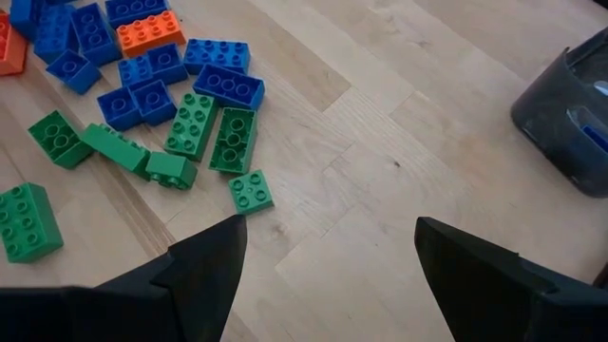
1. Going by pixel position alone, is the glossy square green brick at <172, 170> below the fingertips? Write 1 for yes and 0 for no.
0.
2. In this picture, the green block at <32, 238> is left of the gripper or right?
That's left.
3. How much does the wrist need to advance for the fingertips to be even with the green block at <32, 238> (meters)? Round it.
The green block at <32, 238> is 0.13 meters ahead.
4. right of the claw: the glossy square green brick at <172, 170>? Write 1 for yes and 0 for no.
0
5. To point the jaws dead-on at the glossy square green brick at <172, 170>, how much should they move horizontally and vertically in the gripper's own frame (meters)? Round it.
Move 0.13 meters to the left and 0.04 meters down.
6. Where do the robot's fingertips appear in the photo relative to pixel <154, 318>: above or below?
In the photo, the robot's fingertips are above pixel <154, 318>.
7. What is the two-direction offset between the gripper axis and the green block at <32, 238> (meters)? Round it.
The alignment correction needed for the green block at <32, 238> in gripper coordinates is 0.24 meters to the left and 0.09 meters down.
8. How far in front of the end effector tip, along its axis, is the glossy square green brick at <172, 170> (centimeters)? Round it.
Approximately 15 centimeters.
